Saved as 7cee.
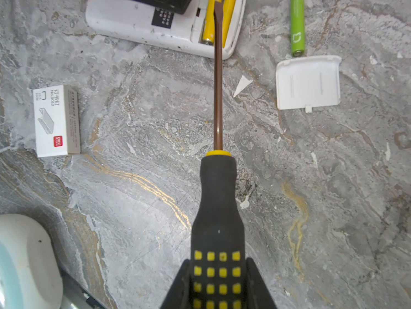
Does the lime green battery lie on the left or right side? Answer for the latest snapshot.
Right
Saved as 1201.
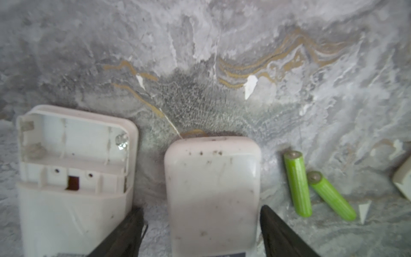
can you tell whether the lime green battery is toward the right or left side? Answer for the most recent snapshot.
Right
